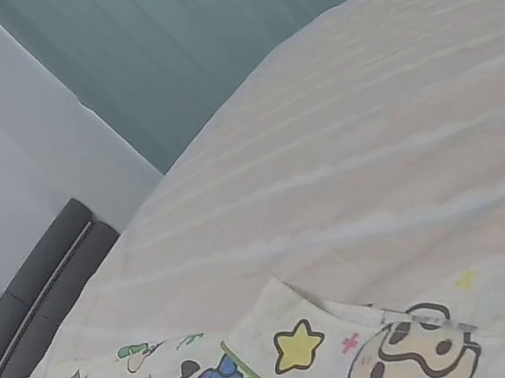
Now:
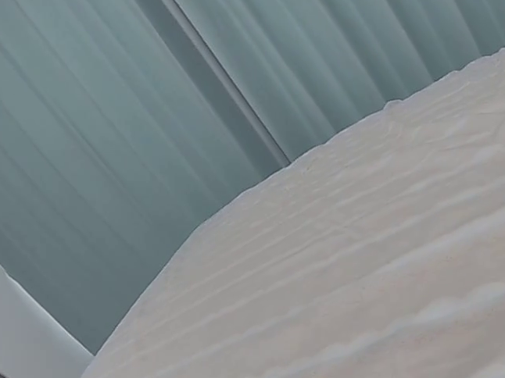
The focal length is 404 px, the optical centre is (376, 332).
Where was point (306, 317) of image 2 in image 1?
[389, 111]
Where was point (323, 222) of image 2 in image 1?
[414, 31]
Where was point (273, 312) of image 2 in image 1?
[355, 110]
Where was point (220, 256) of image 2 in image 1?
[300, 69]
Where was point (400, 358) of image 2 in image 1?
[486, 143]
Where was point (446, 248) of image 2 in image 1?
out of view
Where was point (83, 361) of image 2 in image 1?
[155, 179]
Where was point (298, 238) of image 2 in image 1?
[386, 46]
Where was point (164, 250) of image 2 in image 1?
[241, 73]
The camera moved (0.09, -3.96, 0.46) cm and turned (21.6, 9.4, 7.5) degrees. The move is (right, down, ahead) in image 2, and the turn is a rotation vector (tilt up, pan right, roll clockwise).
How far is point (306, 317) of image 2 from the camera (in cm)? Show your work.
Same point in image 1: (389, 111)
Lens distortion: too large to triangulate
Depth ≈ 33.9 cm
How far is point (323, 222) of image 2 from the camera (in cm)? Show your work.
Same point in image 1: (414, 31)
Lens distortion: too large to triangulate
Depth ≈ 51.4 cm
